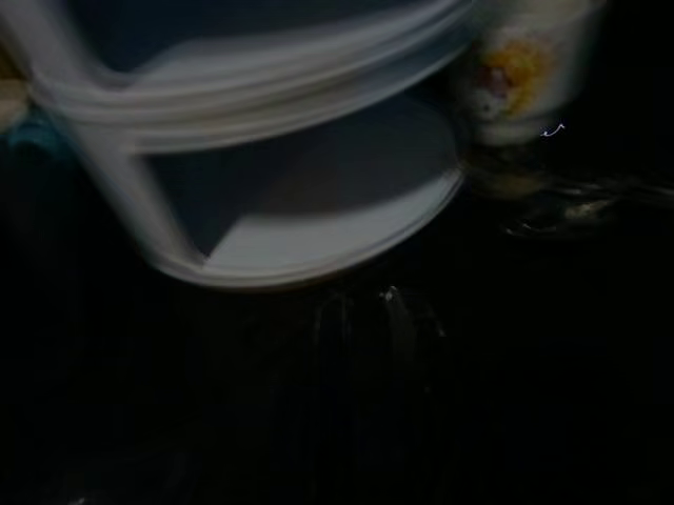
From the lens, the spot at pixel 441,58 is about nineteen centimetres away.
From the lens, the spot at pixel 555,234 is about twenty-four centimetres away.
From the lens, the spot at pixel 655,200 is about twenty-four centimetres away.
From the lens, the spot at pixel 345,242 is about twenty-four centimetres away.
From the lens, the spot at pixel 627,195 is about twenty-five centimetres away.
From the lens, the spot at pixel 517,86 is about twenty-eight centimetres away.
